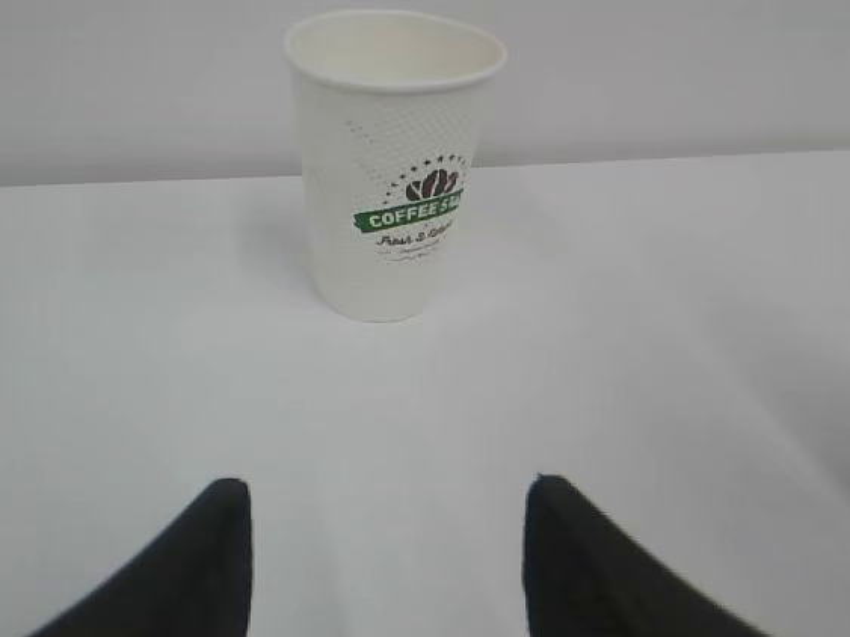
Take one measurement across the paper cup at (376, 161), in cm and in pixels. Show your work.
True span: about 7.5 cm
Edge pixels: (297, 138), (467, 188)
Apparent span = sqrt((467 - 297)^2 + (188 - 138)^2) = 177 px
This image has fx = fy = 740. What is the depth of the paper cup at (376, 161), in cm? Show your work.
Depth = focal length * true span / apparent span = 740 * 7.5 / 177 = 31.4 cm
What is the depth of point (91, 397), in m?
0.29
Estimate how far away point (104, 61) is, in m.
0.40
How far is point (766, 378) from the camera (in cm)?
33.2
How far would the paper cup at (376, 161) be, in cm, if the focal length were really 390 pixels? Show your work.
Depth = focal length * true span / apparent span = 390 * 7.5 / 177 = 16.5 cm
